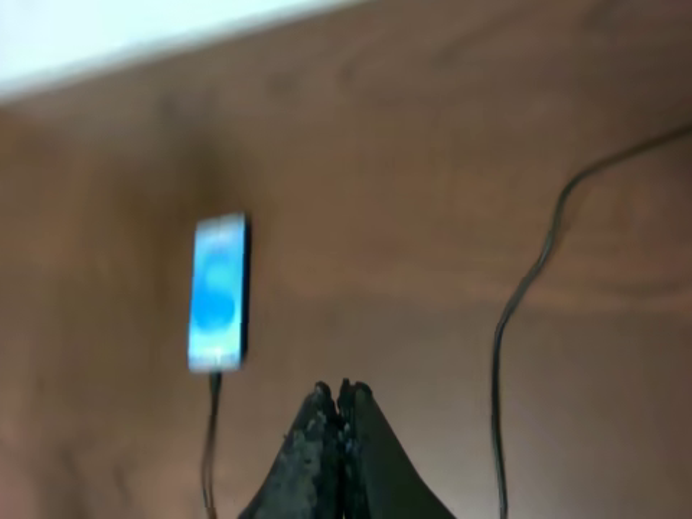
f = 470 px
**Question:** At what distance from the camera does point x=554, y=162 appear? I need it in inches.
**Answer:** It's about 16 inches away.

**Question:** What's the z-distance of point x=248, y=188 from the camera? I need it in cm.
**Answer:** It's about 53 centimeters away.

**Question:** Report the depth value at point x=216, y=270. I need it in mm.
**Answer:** Its depth is about 510 millimeters.

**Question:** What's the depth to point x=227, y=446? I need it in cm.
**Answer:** Roughly 46 centimeters.

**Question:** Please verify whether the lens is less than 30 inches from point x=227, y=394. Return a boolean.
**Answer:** true

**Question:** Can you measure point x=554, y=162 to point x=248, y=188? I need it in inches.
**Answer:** Roughly 12 inches.

